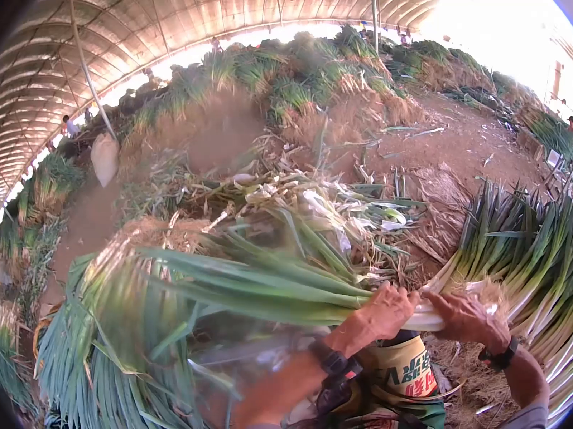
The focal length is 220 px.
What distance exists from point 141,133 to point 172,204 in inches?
51.46

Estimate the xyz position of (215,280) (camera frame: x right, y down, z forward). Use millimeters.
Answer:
(-144, 133, 417)

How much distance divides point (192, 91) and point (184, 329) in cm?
230.9

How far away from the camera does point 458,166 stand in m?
1.176

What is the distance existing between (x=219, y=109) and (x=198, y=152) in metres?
0.569

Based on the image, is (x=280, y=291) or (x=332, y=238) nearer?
(x=280, y=291)

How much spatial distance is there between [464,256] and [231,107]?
2.208m

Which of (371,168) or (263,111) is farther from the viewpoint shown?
(263,111)

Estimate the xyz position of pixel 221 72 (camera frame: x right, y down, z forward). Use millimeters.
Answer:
(-693, -1504, 1909)

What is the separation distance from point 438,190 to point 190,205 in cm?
153.5

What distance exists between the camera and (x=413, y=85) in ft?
6.912

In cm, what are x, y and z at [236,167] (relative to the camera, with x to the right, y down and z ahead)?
(-34.1, -32.6, 147.0)

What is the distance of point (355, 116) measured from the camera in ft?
5.199

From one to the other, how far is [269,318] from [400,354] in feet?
1.035

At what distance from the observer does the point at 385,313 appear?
31.0 centimetres

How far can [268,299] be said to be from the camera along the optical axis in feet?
1.316

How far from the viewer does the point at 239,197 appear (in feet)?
4.043

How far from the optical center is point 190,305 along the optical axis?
46.4cm

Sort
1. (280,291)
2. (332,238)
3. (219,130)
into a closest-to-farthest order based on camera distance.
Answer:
(280,291), (332,238), (219,130)

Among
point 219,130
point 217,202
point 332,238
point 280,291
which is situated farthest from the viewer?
point 219,130

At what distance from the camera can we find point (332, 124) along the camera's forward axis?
150.0 cm

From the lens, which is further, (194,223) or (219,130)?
(219,130)

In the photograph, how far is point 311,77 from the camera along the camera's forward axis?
1.689 meters
